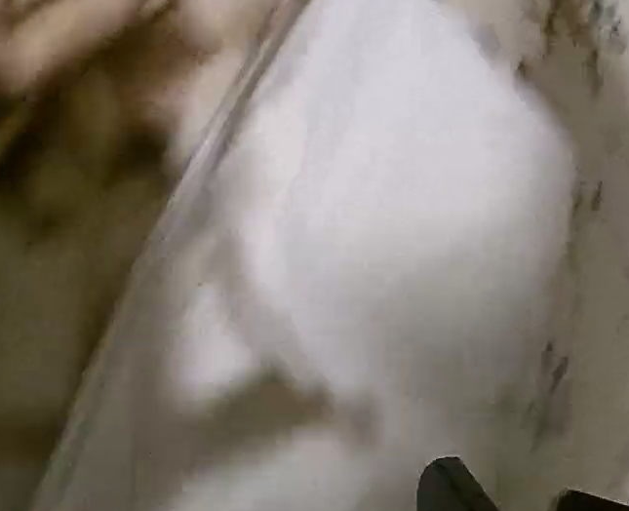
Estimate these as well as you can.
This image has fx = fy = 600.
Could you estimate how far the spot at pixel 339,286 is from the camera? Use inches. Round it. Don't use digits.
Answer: nine inches
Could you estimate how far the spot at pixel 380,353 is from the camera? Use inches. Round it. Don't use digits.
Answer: nine inches
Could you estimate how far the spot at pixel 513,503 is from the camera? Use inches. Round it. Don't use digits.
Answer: twelve inches
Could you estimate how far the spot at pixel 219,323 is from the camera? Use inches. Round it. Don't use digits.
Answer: eight inches
